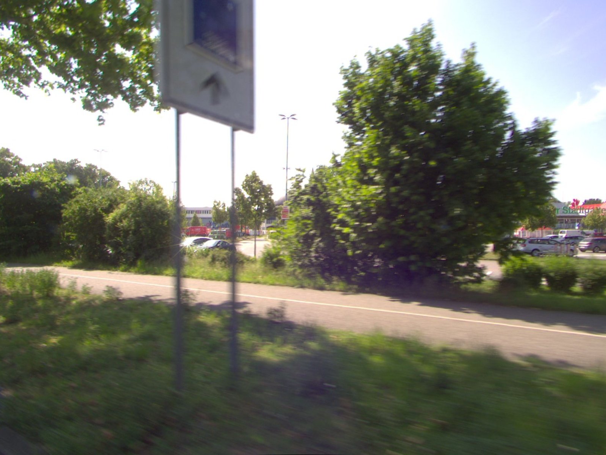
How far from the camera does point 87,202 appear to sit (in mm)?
18465

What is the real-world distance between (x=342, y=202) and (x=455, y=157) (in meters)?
3.05

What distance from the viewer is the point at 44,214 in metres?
23.7

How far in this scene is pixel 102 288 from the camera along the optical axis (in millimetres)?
10103

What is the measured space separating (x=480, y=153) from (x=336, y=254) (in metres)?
5.81

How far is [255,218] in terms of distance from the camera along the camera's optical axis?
23724 millimetres

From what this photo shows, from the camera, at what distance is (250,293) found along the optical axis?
30.9 feet

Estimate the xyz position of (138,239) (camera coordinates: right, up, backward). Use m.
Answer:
(-7.12, -0.49, -16.07)

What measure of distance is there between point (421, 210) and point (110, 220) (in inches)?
558

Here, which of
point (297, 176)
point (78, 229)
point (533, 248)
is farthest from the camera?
point (533, 248)

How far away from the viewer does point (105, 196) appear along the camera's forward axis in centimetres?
1907

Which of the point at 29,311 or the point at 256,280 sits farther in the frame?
the point at 256,280

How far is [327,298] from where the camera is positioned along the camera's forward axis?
874cm

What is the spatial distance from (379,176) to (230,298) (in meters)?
4.44

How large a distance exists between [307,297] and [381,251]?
7.16 ft

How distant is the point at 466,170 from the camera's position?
8.22 m

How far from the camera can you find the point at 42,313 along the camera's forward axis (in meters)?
6.46

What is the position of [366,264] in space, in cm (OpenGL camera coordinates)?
(180, -101, -1052)

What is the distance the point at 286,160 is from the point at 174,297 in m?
28.4

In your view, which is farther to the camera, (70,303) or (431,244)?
(431,244)

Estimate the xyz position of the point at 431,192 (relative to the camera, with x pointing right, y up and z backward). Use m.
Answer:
(3.18, 0.83, -9.19)

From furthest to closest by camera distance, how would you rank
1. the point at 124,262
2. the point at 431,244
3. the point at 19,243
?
the point at 19,243, the point at 124,262, the point at 431,244

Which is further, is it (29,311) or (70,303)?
(70,303)
